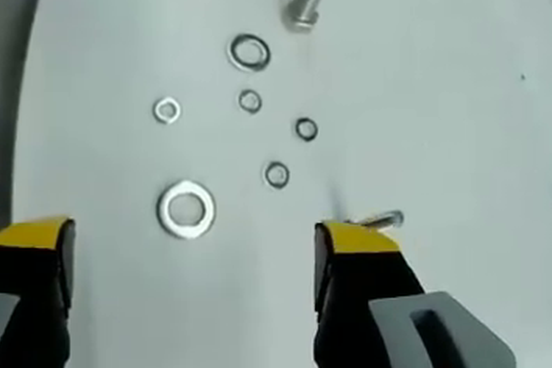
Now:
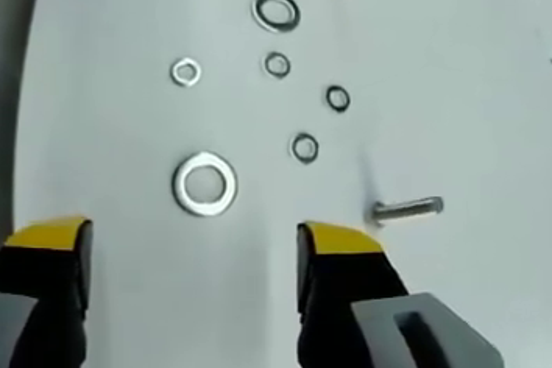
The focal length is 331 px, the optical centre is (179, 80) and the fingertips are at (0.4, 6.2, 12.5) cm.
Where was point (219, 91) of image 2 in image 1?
[197, 126]
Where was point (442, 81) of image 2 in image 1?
[408, 106]
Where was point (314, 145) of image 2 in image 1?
[285, 172]
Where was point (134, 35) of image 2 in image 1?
[119, 76]
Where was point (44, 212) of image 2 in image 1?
[29, 216]
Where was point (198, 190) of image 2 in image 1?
[180, 215]
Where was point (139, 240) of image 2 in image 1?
[127, 260]
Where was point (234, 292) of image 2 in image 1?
[216, 306]
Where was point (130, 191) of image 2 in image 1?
[118, 216]
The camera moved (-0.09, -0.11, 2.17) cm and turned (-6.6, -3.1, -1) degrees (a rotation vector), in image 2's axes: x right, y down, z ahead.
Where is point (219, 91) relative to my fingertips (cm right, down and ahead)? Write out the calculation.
Same point in image 1: (197, 126)
Lens distortion: small
Corrected for the turn = (197, 126) rotated by (6.6, 3.1, 1) degrees = (214, 88)
Parallax in x = 214 - 219 = -5 px, too small to triangulate
Depth by eye: about 20.1 cm
Right of the camera = (x - centre x) * depth / focal length = (219 - 179) * 20.1 / 331 = 2.4 cm
Down from the camera = (y - centre y) * depth / focal length = (91 - 80) * 20.1 / 331 = 0.7 cm
Offset = (right, down, depth) - fingertips = (2.4, 0.7, 20.1) - (0.4, 6.2, 12.5) = (2.0, -5.5, 7.6) cm
Is that point where the fingertips would close? no
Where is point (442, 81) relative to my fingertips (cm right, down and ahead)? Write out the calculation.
Same point in image 1: (408, 106)
Lens distortion: too large to triangulate
Depth by eye: about 20.3 cm
Right of the camera: about 20.9 cm
Down from the camera: about 0.1 cm
Offset = (right, down, depth) - fingertips = (20.9, 0.1, 20.3) - (0.4, 6.2, 12.5) = (20.5, -6.1, 7.8) cm
Is that point where the fingertips would close? no
